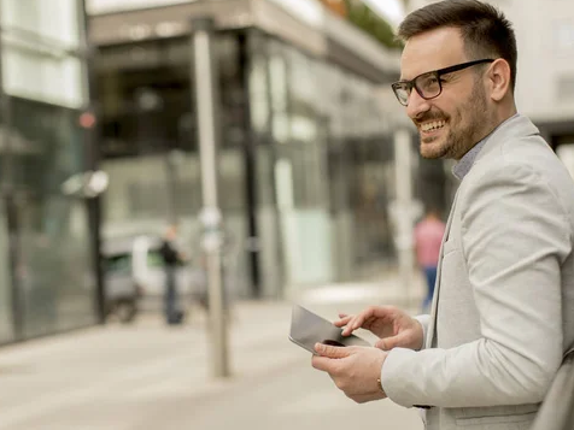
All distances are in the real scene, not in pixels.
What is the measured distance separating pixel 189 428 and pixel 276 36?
1829cm

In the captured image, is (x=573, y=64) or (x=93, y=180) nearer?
(x=93, y=180)

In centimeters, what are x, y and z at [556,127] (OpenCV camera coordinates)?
(1271, -415, 4538)

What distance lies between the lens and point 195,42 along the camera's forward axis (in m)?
10.6

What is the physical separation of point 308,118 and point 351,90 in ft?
15.8

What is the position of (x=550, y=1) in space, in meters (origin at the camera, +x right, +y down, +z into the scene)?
(13.32, -10.79, 48.71)

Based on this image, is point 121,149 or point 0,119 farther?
point 121,149

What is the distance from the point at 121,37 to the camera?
2510 centimetres

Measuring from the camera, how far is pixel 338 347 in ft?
6.13

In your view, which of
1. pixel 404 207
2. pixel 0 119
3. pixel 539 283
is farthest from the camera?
pixel 404 207

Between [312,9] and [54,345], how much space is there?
47.6 ft

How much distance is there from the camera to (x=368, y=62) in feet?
107

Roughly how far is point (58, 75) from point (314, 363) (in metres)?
16.3

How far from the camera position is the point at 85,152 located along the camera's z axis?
18183 mm

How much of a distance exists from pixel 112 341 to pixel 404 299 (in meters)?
6.66

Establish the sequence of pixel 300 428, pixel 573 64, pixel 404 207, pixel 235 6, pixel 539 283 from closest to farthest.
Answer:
pixel 539 283 → pixel 300 428 → pixel 404 207 → pixel 235 6 → pixel 573 64

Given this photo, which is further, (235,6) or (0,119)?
(235,6)

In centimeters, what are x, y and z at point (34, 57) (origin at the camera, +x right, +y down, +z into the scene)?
(-428, -268, 1650)

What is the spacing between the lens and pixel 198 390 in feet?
31.6

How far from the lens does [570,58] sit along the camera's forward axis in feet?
160

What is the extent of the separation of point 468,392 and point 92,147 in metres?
17.2

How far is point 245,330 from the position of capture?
15814mm

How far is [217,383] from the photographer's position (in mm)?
10104
